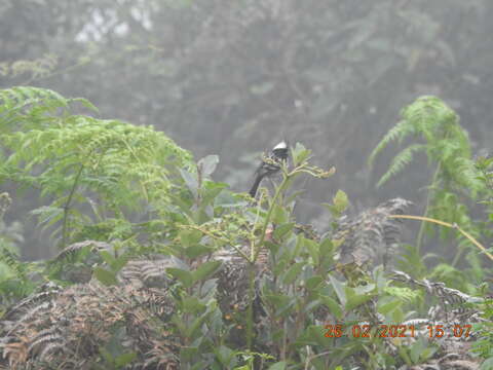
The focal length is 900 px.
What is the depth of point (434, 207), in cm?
209.5
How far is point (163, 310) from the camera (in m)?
1.50
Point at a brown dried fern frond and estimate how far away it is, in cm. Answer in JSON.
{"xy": [371, 234], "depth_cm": 181.0}
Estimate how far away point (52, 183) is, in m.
1.76
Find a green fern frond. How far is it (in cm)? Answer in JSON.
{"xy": [401, 161], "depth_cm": 226.3}
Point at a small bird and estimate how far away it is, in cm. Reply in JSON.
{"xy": [270, 164], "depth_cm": 166.1}
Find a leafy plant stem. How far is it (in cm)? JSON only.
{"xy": [427, 209], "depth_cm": 210.4}
